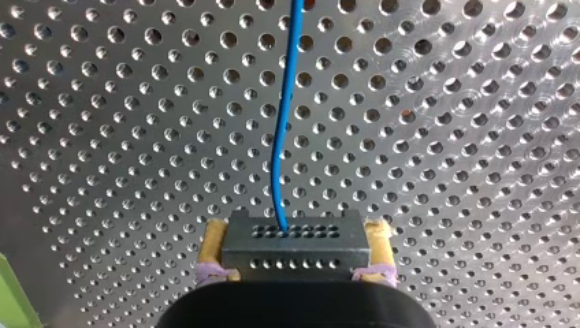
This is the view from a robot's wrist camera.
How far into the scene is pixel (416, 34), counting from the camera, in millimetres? 207 millimetres
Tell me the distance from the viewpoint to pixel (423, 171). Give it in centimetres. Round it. 26 centimetres
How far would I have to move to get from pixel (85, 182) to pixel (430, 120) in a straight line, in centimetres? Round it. 22 centimetres
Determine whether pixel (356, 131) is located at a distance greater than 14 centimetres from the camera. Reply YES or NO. YES
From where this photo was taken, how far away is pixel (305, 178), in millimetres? 265 millimetres
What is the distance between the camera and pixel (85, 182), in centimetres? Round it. 28 centimetres
